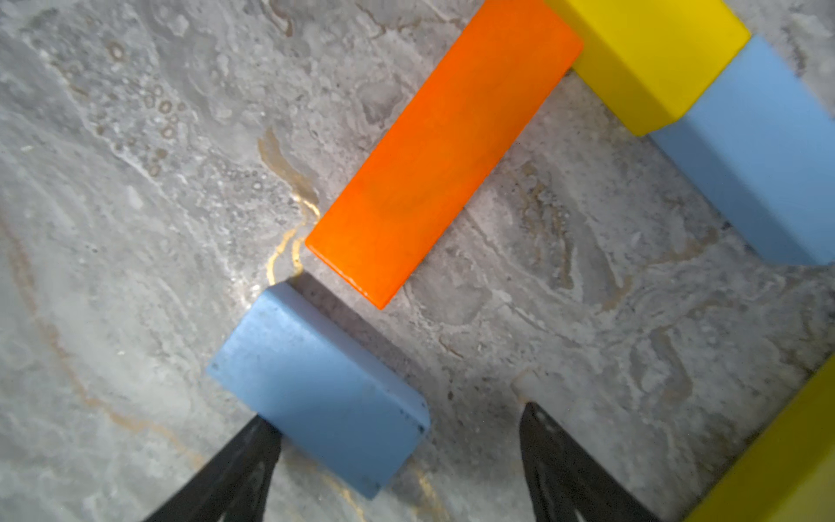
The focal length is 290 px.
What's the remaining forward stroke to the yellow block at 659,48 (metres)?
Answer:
about 0.034 m
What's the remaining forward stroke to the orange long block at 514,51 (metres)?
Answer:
about 0.034 m
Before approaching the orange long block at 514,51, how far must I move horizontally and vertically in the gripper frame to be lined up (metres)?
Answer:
right 0.029 m, up 0.099 m
